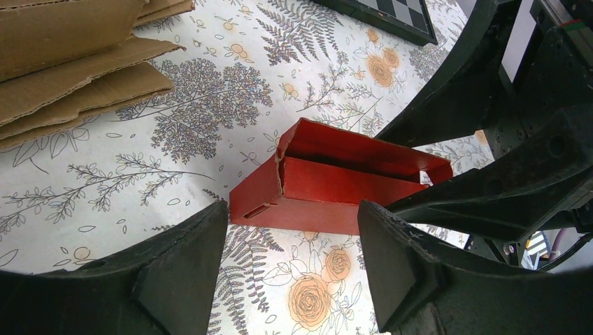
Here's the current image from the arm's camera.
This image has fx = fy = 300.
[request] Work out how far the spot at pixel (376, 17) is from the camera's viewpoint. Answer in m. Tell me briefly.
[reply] Around 0.383 m.
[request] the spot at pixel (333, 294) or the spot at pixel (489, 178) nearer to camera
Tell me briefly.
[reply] The spot at pixel (489, 178) is nearer the lens.
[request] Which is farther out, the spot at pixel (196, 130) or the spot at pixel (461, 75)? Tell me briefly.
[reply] the spot at pixel (196, 130)
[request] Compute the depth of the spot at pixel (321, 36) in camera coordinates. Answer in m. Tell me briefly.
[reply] Depth: 0.344 m.
